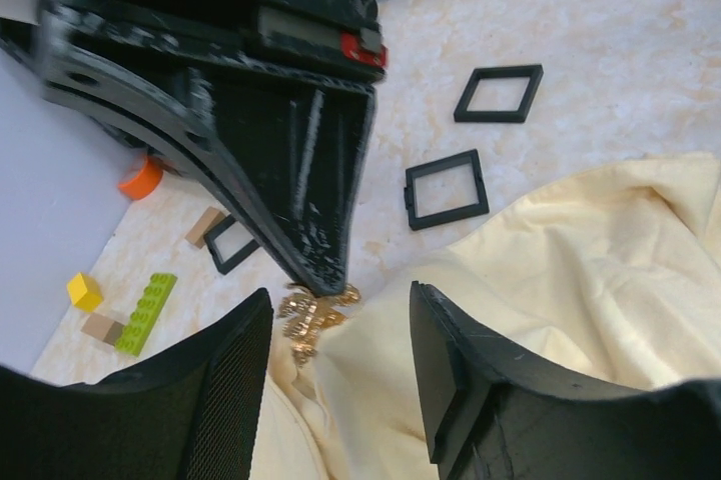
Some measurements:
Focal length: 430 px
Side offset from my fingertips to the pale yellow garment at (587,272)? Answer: right by 16 centimetres
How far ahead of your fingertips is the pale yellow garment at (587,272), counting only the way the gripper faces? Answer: roughly 9 centimetres
